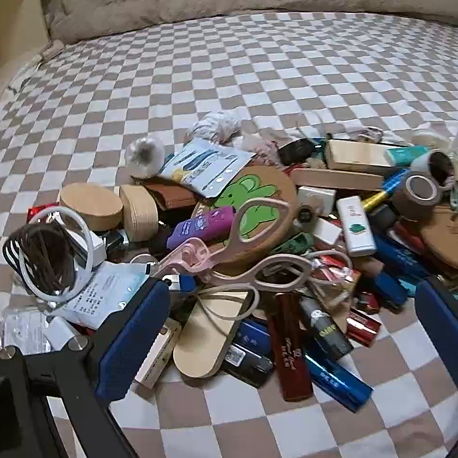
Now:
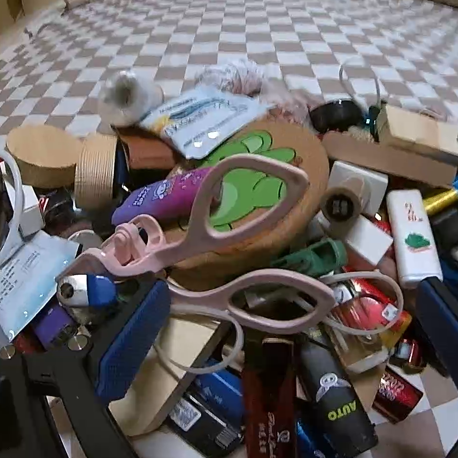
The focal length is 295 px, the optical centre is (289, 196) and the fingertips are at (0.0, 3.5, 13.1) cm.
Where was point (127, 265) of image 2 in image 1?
[193, 266]
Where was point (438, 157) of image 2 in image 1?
[370, 170]
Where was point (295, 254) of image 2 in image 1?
[285, 243]
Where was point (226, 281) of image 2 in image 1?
[251, 266]
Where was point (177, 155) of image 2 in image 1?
[198, 196]
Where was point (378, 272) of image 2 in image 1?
[334, 249]
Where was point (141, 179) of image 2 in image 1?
[175, 215]
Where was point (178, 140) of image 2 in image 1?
[197, 186]
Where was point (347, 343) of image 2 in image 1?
[323, 291]
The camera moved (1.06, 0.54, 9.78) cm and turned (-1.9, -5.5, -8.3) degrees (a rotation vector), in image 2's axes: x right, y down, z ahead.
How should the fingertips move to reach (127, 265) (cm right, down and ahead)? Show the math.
In image 1: (193, 266)
Lens distortion: too large to triangulate
Estimated depth ≈ 10.1 cm
Right of the camera ≈ -6.4 cm
Down from the camera ≈ 2.7 cm
From the fingertips = (right, down, depth) - fingertips = (-6.4, 2.7, 10.1) - (0.0, 3.5, 13.1) = (-6.4, -0.8, -3.0) cm
Between the fingers? no
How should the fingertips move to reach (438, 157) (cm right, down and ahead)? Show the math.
In image 1: (370, 170)
Lens distortion: too large to triangulate
Estimated depth ≈ 18.5 cm
Right of the camera ≈ 10.3 cm
Down from the camera ≈ -2.7 cm
From the fingertips = (right, down, depth) - fingertips = (10.3, -2.7, 18.5) - (0.0, 3.5, 13.1) = (10.3, -6.2, 5.4) cm
Between the fingers? no
